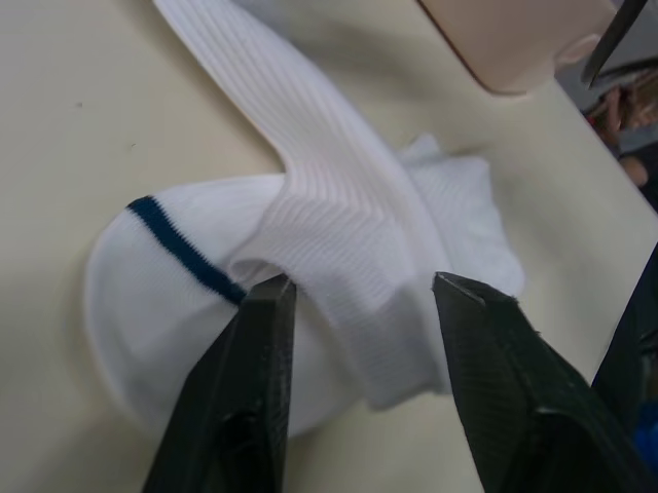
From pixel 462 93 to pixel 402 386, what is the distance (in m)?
0.285

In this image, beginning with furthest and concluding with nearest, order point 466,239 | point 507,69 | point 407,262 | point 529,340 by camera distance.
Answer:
1. point 507,69
2. point 466,239
3. point 407,262
4. point 529,340

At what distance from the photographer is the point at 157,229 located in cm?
10.6

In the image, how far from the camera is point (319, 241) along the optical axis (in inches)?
4.52

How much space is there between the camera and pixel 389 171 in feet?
0.408

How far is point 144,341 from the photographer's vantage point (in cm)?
9.2

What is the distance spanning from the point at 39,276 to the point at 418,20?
0.353 m

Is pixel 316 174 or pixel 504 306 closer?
pixel 504 306

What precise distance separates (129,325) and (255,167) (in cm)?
7.0

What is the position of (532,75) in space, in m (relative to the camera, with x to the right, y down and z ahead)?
(0.181, -0.151, 0.360)

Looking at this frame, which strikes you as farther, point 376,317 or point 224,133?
point 224,133

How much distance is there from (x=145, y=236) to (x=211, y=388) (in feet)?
0.187

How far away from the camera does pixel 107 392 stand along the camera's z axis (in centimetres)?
8.5

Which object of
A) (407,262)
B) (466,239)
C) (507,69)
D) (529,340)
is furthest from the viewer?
(507,69)

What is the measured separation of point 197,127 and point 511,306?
11.2 cm

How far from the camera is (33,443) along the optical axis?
7.6cm

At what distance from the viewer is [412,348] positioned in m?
0.100

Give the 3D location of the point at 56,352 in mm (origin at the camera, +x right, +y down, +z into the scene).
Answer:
(-57, 23, 84)

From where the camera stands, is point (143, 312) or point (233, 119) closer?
point (143, 312)

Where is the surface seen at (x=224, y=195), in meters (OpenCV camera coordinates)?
(-0.030, -0.014, 0.118)

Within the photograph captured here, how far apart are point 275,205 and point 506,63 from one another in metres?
0.297

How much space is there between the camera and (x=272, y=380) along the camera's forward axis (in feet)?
0.209

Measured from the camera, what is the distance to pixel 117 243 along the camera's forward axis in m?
0.098
